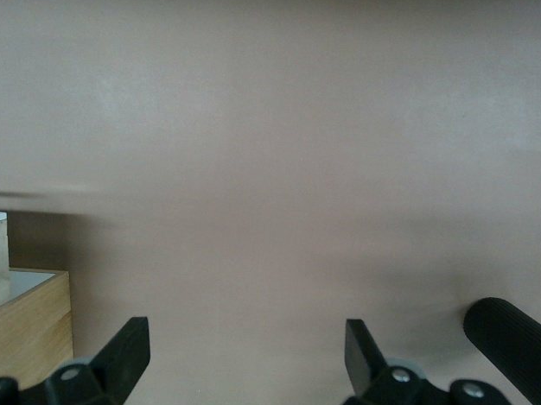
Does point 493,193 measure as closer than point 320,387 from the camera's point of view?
Yes

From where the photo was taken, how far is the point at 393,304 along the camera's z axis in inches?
23.00

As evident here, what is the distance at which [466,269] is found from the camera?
0.569m

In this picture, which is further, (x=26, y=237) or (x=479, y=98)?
(x=26, y=237)

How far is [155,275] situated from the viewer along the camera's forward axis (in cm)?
58.6

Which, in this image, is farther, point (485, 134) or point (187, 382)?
point (187, 382)

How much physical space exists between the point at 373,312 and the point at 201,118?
17.44 inches

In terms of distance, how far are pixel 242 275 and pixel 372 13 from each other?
466 mm

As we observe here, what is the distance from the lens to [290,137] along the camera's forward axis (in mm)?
537

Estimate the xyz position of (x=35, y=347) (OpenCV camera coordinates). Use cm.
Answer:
(-36.6, 22.6, 51.6)

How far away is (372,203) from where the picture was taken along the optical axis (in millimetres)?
553

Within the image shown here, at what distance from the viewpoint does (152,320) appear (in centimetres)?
60.2

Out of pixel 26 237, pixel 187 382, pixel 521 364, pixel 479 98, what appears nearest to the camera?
pixel 521 364

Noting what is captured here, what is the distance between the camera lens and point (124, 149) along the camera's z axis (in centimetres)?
54.8

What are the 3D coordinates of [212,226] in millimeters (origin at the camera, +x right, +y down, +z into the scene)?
(-99, 41, 568)

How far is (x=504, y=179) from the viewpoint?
0.540 metres

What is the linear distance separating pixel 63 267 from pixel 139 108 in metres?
0.312

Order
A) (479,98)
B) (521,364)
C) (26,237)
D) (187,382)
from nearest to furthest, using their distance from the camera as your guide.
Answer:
(521,364) → (479,98) → (26,237) → (187,382)

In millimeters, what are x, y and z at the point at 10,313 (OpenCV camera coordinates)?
(-364, 156, 466)

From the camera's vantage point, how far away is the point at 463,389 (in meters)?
0.095

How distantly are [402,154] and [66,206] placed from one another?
1.860 ft

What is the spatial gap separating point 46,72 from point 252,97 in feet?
1.085

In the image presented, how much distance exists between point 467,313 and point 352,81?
44.6 cm
